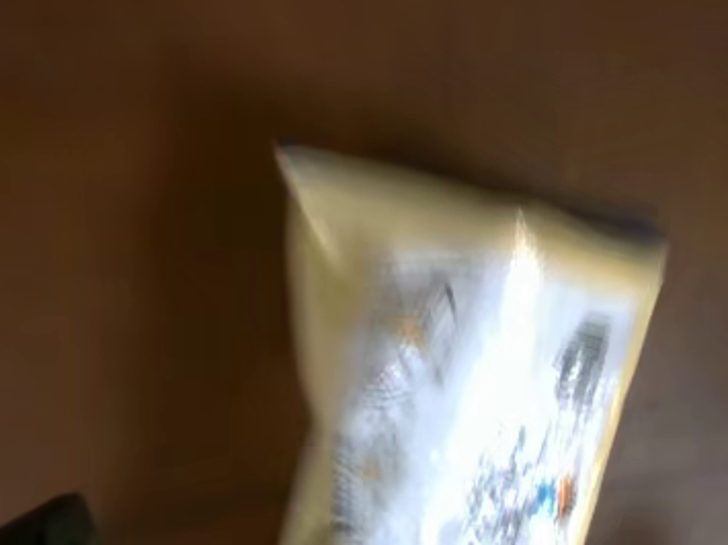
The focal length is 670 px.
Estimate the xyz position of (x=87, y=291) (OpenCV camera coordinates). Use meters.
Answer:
(-0.074, 0.005, 0.187)

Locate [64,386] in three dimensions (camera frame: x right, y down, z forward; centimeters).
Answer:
(-8.0, 3.1, 18.8)

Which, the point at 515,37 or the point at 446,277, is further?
the point at 515,37

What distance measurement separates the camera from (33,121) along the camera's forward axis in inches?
7.11

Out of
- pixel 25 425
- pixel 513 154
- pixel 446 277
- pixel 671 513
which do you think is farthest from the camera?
pixel 671 513

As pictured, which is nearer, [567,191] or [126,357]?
[126,357]

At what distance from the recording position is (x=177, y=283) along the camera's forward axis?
0.19 metres

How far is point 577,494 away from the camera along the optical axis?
19.4 centimetres

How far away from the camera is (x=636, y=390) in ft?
0.74

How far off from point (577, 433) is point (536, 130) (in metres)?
0.10

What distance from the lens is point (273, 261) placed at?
0.20m

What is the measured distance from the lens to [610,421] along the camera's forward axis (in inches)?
7.90

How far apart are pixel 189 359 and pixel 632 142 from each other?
15.7 cm

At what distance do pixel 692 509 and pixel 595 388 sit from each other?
3.51 inches

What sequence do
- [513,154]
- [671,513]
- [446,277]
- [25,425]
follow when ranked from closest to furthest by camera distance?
[446,277] < [25,425] < [513,154] < [671,513]

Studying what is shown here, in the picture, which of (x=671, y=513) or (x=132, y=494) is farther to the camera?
(x=671, y=513)

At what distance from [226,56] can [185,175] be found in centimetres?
3.4

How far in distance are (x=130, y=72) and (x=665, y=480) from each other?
22.1 centimetres

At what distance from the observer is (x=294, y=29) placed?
191 mm

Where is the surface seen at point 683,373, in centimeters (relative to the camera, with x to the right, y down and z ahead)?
(11.6, 3.7, 23.0)

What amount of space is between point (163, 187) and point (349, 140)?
5.3cm

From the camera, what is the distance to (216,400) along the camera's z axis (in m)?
0.20

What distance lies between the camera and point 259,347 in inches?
7.78
